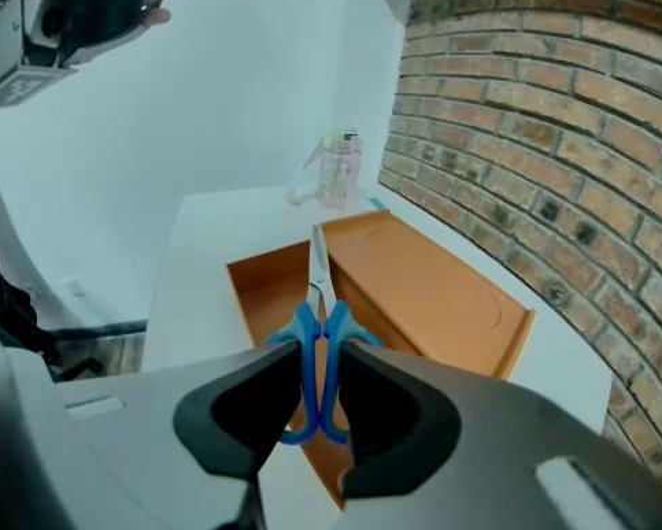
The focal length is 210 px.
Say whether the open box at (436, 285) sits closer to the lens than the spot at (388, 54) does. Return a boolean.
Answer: True
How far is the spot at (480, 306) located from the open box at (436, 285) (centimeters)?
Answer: Roughly 5.1 cm.
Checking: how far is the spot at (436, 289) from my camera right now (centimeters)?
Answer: It's roughly 20.6 cm from the lens.
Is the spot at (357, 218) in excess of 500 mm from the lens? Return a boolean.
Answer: False
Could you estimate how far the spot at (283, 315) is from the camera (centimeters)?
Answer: About 23.6 cm.
